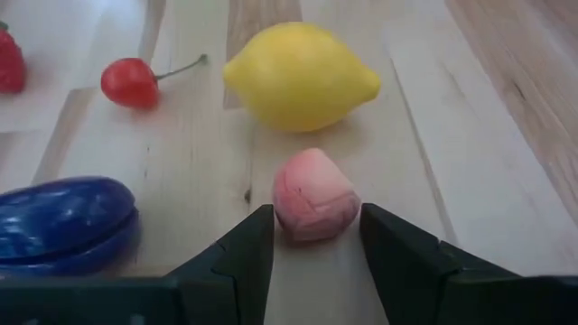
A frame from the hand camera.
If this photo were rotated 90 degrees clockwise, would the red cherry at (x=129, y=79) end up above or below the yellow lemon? above
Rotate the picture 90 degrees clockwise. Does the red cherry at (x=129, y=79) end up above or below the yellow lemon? above
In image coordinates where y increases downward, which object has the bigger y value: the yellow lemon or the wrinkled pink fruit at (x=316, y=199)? the wrinkled pink fruit
